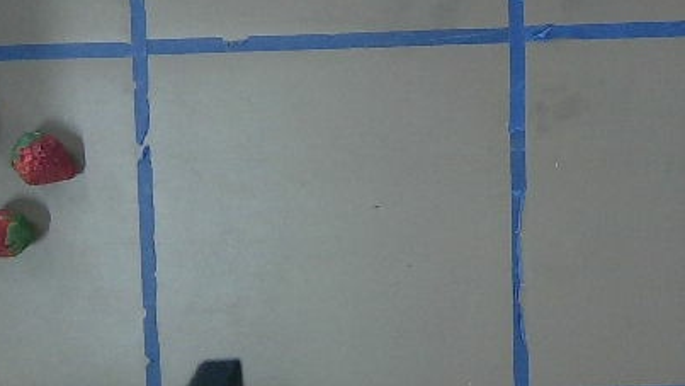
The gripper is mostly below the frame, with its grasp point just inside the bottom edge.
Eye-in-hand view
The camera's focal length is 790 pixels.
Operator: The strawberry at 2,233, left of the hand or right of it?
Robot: That's left.
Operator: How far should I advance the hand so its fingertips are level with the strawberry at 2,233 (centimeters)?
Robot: Roughly 32.0cm ahead of the tips.
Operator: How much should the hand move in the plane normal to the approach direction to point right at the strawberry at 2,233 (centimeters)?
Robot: The gripper should go 27.3cm left and 6.4cm down.
